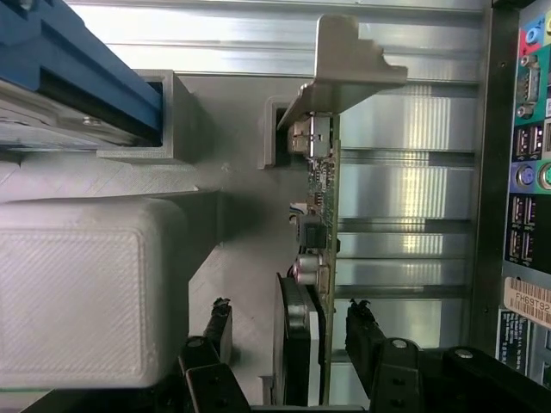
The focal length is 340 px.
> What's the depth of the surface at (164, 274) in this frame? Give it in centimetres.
5.1
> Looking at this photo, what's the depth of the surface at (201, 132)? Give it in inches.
7.3
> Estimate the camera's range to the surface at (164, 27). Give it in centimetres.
18.6
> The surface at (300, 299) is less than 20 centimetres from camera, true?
yes
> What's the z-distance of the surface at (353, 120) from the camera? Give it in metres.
0.194
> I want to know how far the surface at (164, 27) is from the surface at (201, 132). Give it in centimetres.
6.2
